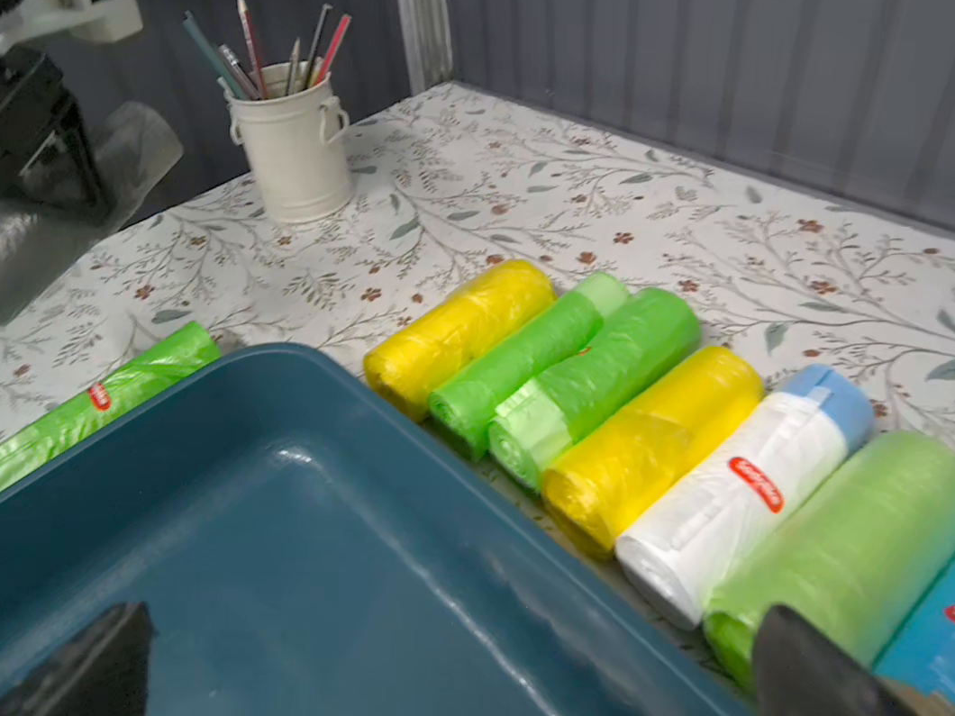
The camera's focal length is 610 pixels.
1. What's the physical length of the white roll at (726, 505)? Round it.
0.12 metres
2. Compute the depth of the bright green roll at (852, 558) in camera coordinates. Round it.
0.24 metres
